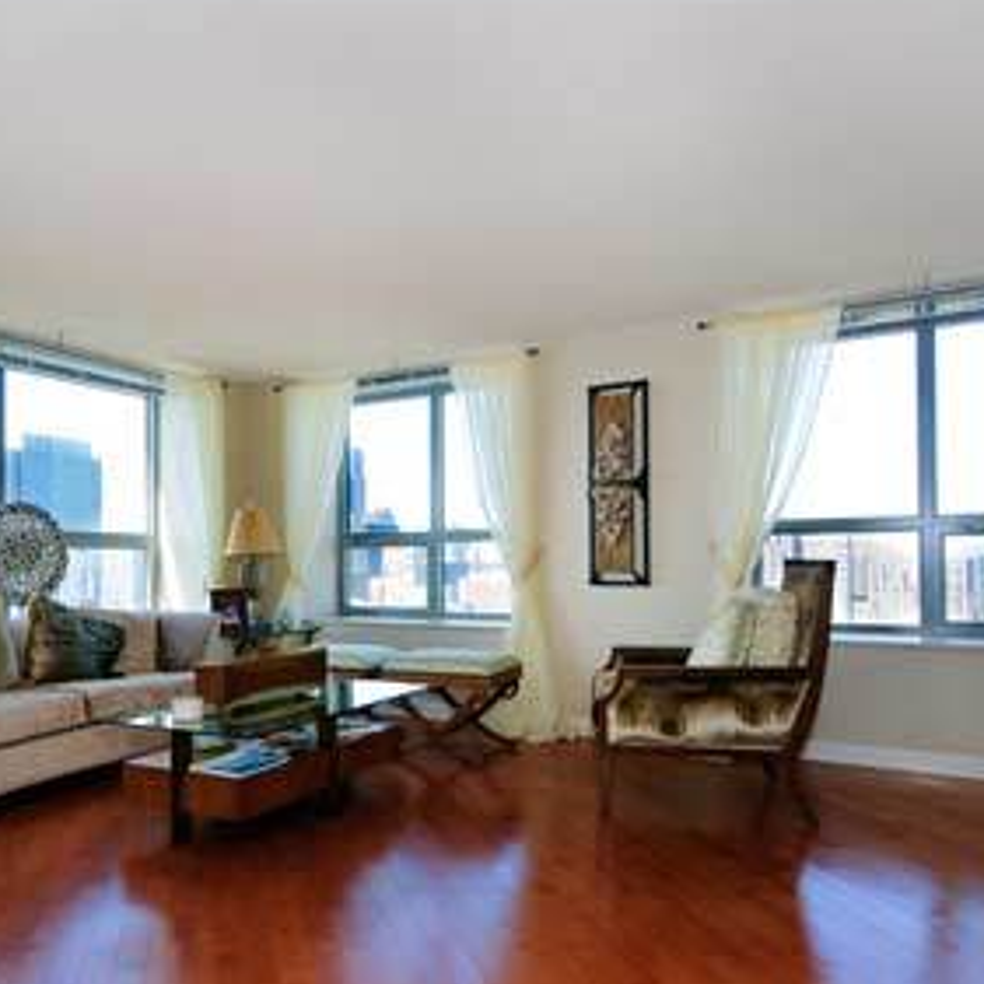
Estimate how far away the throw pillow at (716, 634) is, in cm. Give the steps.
Edge pixels: (738, 591), (720, 667)
Real size ~ 35.1 cm
Apparent size = sqrt((738 - 720)**2 + (667 - 591)**2) = 78 px
Focal length ~ 890 px
Depth = focal length * real size / apparent size = 890 * 35.1 / 78 = 400.5 cm
